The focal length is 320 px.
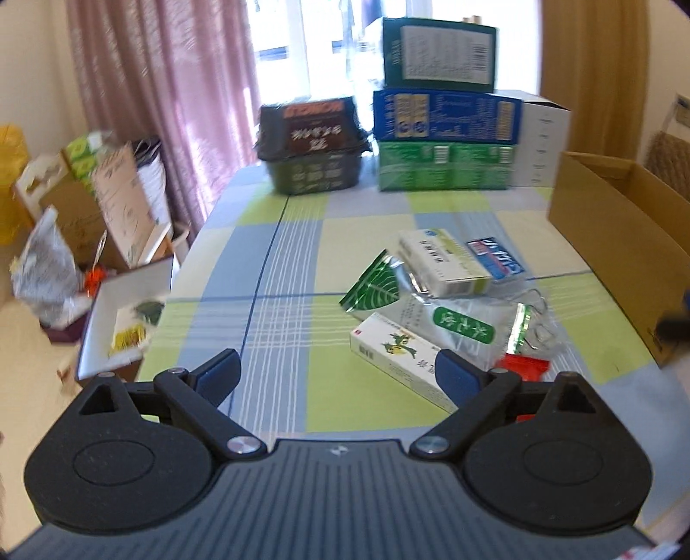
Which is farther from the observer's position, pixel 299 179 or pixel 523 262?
pixel 299 179

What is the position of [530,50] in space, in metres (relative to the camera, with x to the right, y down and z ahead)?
(0.487, -0.570, 0.558)

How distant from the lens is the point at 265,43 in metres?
1.263

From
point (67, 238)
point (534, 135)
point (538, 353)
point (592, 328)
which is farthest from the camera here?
point (67, 238)

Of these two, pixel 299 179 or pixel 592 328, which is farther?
pixel 299 179

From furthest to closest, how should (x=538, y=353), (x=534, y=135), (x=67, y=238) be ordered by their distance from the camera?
(x=67, y=238) → (x=534, y=135) → (x=538, y=353)

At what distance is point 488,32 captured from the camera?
14.69 inches

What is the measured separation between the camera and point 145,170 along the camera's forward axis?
3.845 ft

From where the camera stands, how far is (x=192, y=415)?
67mm

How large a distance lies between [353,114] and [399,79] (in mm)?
104

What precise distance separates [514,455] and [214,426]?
0.218ft

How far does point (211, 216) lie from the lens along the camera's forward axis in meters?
0.550

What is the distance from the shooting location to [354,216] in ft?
1.683

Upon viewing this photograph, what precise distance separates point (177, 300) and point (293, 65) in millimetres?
1478

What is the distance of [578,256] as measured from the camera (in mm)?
396

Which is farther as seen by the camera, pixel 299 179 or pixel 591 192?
pixel 299 179

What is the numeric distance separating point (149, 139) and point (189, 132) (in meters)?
0.208

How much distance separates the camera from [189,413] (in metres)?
0.068

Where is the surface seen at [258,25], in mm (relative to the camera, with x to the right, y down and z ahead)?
(-386, -1200, 1170)

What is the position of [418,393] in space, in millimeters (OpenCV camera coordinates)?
(71, 107, 269)

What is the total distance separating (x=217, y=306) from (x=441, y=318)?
26.0 centimetres

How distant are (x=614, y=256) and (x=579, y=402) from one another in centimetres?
39.5

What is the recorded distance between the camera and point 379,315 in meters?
0.316
